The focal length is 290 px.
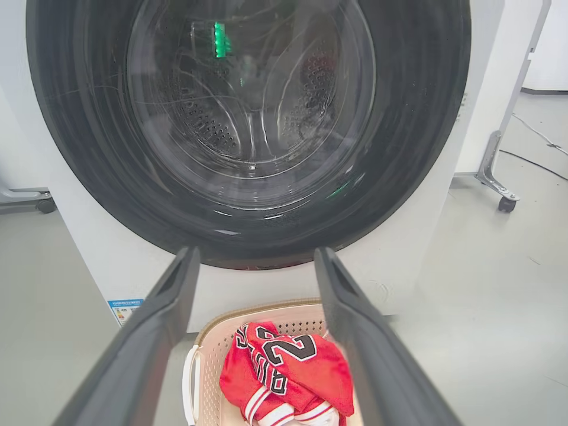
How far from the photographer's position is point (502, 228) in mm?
911

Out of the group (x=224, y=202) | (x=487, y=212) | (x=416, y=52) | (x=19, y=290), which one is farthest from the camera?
(x=487, y=212)

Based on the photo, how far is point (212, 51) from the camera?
1.130ft

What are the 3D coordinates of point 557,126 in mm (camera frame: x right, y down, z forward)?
(1670, -526, 1811)

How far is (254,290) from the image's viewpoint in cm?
51.9

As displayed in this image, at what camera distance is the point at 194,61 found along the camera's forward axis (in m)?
0.348

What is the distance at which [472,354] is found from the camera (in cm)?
56.3

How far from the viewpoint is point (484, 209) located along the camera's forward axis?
1.004m

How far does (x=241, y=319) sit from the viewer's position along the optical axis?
47.2 cm

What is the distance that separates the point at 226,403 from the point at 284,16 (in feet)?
1.786

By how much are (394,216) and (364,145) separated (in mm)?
135

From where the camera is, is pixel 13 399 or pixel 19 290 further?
pixel 19 290

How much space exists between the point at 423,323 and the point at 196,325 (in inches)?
18.05

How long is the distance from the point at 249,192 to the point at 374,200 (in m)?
0.177

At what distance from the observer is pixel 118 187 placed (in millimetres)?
352

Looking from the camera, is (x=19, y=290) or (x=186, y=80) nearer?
(x=186, y=80)

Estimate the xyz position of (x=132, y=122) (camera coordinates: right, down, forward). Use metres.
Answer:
(-0.186, -0.111, 0.344)

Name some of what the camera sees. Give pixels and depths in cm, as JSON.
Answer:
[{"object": "door", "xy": [416, 148], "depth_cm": 36.0}]
